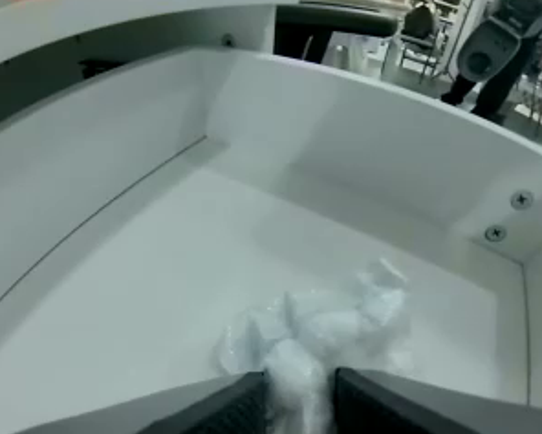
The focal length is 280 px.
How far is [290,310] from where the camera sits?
11.5cm

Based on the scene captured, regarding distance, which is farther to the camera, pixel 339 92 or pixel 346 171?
pixel 346 171

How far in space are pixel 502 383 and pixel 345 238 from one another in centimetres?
12.3

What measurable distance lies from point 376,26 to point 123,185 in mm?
327

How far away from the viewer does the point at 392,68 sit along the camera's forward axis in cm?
290.6

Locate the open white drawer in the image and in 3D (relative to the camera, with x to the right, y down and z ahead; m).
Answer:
(378, 158), at (0.071, -0.040, 0.176)

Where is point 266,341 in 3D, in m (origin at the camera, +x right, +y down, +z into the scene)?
(-0.003, 0.052, 0.108)

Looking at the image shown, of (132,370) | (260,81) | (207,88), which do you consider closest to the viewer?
(132,370)

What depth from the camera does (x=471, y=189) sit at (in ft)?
0.493

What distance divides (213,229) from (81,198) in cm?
8.8

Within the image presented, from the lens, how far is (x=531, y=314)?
12.2cm

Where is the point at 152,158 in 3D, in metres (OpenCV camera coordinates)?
(-0.090, -0.045, 0.205)

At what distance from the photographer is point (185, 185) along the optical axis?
0.199 metres

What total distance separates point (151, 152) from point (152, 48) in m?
0.129

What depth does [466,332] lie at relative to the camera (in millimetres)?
121

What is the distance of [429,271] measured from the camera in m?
0.150

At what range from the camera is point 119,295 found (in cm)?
13.5

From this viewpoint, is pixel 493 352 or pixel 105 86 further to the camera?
pixel 105 86
